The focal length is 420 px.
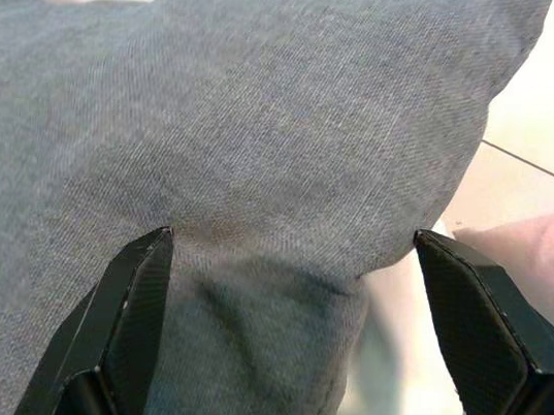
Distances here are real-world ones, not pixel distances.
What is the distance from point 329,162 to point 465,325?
0.05m

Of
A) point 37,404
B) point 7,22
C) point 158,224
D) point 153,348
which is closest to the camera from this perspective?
point 37,404

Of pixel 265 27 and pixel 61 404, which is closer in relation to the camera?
pixel 61 404

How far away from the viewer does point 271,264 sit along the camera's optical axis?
0.12 metres

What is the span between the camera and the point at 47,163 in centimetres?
12.1

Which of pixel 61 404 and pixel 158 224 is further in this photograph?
pixel 158 224

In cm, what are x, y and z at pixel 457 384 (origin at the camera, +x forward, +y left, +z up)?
(9.3, -3.8, -3.8)

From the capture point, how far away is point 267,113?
0.393 feet

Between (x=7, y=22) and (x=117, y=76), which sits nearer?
(x=117, y=76)

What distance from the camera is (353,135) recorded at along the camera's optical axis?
0.385ft

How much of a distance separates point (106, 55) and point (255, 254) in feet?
0.28

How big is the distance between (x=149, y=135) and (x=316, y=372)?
0.260 feet

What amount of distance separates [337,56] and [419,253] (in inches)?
2.41

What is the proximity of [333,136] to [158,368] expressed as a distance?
79 mm

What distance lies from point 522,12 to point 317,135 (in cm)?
7.3

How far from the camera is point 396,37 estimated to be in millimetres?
125

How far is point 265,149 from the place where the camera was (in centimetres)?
11.7

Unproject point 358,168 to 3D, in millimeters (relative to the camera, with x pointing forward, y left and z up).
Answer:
(115, -22, 11)

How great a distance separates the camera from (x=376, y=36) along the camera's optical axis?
0.13 m

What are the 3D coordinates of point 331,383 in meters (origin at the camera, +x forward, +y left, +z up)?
(0.118, -0.015, -0.048)

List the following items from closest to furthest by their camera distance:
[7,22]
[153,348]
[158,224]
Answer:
1. [153,348]
2. [158,224]
3. [7,22]

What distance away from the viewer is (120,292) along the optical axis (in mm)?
81

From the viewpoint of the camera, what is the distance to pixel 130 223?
116 mm
